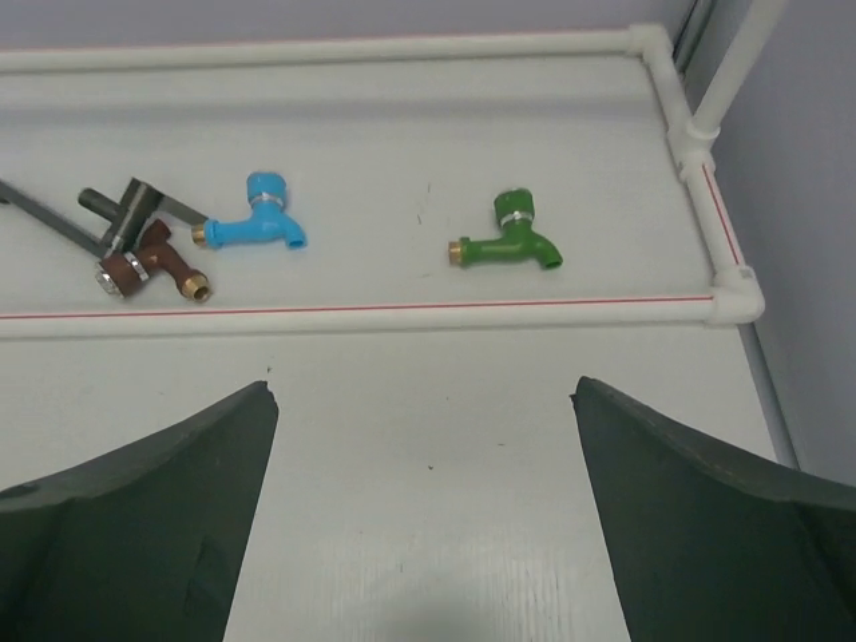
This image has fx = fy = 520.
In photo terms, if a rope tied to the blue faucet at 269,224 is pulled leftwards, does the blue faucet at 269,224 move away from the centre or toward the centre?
Away from the centre
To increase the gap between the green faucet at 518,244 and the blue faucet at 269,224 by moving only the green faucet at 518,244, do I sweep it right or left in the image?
Right
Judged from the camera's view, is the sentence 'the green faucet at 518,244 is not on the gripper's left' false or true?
True
